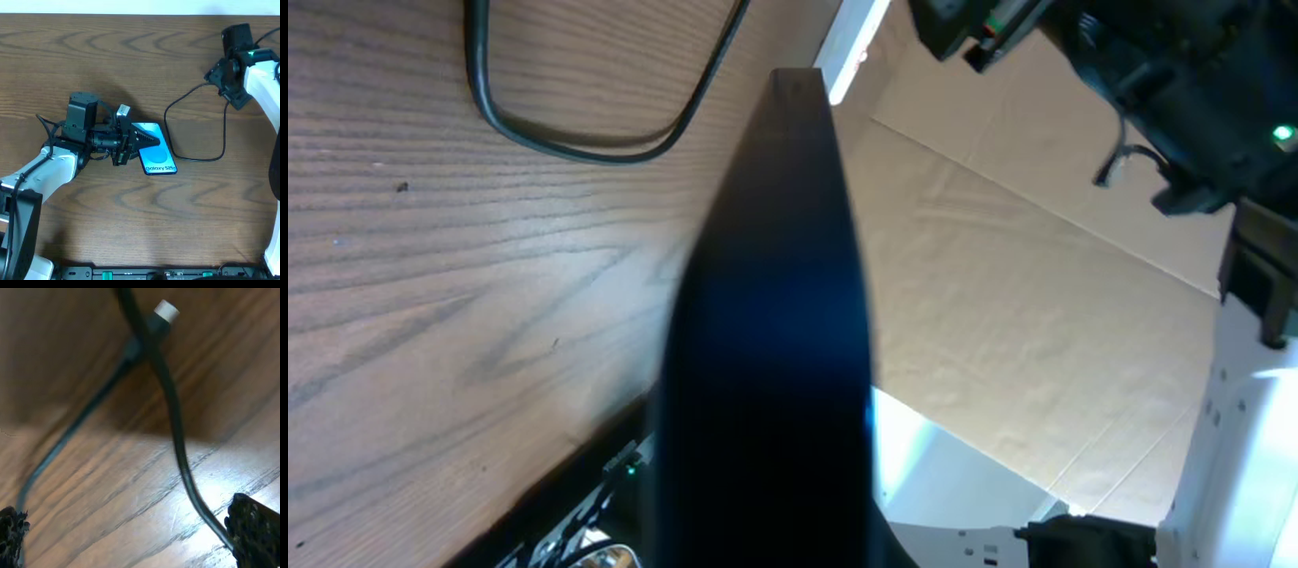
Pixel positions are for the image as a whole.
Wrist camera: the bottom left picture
Q1. Which direction along each gripper axis, and how far, to get the fingertips on the charger seen at (175, 423)? I need it in centimetres.
A1. 3.1 right, then 1.9 up, then 5.2 forward

